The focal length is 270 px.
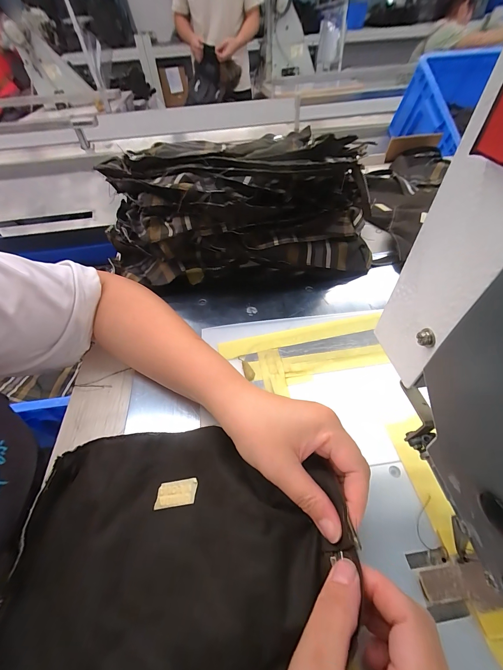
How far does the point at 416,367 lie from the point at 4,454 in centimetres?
29.0

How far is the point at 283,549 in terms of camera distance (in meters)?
0.176

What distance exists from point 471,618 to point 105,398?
1.116 feet

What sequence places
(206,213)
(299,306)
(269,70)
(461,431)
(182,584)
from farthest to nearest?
(269,70)
(299,306)
(206,213)
(182,584)
(461,431)

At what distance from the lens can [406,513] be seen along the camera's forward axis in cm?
21.0

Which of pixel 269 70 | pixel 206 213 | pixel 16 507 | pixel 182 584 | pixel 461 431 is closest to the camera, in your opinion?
pixel 461 431

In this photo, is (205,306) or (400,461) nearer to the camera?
(400,461)

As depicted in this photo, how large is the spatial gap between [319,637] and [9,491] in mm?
226

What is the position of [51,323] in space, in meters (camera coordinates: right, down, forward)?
(-0.187, -0.011, 0.254)

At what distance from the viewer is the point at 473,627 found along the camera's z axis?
16.9cm

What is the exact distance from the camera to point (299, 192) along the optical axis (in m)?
0.345

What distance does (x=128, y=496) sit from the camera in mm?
219

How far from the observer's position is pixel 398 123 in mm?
885

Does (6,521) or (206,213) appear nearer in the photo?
(6,521)

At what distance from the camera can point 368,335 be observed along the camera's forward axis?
1.028 feet

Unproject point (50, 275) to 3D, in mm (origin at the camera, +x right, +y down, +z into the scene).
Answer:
(-193, -57, 262)

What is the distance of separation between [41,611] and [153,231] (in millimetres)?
358

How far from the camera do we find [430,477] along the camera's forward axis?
0.221 m

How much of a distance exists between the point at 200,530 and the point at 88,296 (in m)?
0.239

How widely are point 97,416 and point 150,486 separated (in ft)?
0.349

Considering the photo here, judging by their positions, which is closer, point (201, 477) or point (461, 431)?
point (461, 431)

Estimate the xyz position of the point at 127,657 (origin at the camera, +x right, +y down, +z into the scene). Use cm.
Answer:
(-7.5, 19.5, 16.5)

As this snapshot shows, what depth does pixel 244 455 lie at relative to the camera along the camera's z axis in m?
0.201
